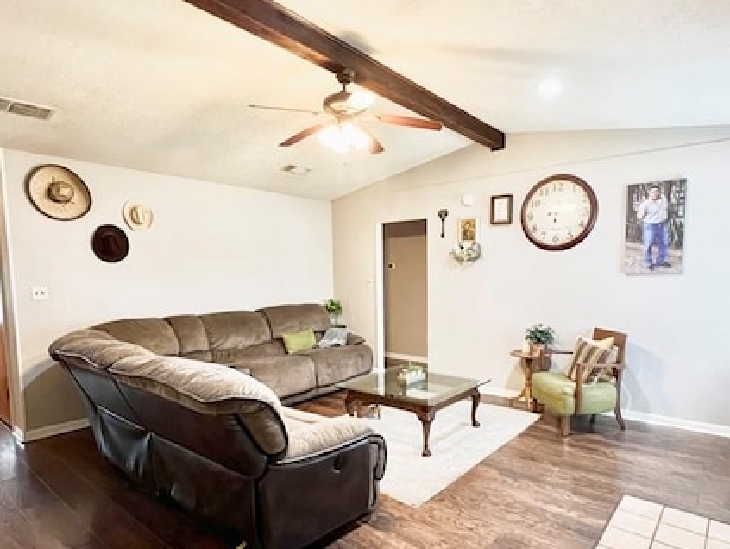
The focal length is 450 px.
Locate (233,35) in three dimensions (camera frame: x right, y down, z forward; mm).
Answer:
(-722, -1315, 2642)

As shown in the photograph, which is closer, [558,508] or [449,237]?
[558,508]

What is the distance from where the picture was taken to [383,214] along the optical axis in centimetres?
579

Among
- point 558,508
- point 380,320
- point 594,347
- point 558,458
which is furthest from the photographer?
point 380,320

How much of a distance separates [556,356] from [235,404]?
11.6 feet

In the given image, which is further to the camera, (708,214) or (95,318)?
(95,318)

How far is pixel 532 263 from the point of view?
4.52m

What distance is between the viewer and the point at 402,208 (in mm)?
5571

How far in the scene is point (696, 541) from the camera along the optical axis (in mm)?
2109

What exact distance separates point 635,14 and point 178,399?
2.66m

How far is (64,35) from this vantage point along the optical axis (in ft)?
8.18

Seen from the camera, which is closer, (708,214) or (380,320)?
(708,214)

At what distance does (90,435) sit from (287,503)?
278 cm

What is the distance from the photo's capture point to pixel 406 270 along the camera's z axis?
259 inches

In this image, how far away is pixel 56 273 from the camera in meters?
3.97

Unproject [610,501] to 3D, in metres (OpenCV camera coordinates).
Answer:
(1.46, 1.36, 2.52)

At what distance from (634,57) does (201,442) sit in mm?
3035

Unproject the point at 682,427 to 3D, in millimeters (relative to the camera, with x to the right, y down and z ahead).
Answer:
(2711, 1311, 3631)

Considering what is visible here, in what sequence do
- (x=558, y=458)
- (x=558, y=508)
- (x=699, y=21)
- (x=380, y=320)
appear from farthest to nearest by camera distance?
(x=380, y=320) → (x=558, y=458) → (x=558, y=508) → (x=699, y=21)

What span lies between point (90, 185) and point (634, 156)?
4823 mm

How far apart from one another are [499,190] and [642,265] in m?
1.55

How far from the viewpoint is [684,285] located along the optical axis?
366 centimetres

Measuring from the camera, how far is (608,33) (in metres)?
2.27
